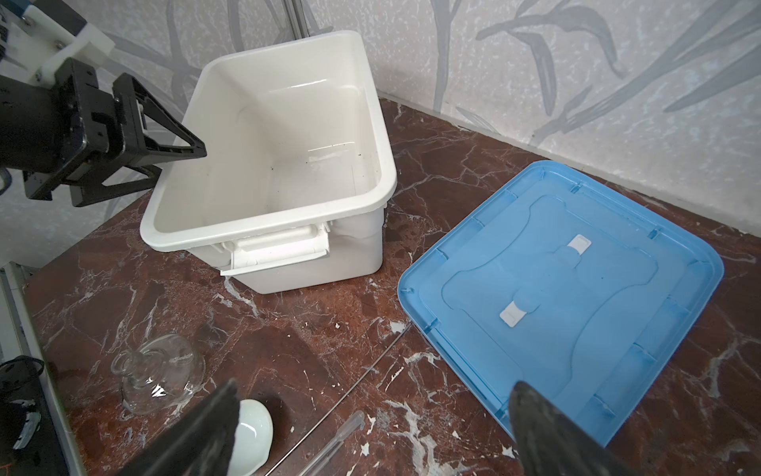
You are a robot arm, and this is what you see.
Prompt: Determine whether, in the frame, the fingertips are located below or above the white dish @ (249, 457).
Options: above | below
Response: above

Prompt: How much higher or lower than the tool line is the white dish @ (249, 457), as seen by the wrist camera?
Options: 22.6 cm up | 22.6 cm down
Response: 22.6 cm down

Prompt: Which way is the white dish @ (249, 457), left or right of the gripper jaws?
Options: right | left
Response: left

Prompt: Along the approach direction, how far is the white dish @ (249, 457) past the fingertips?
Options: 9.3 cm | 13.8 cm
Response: 9.3 cm

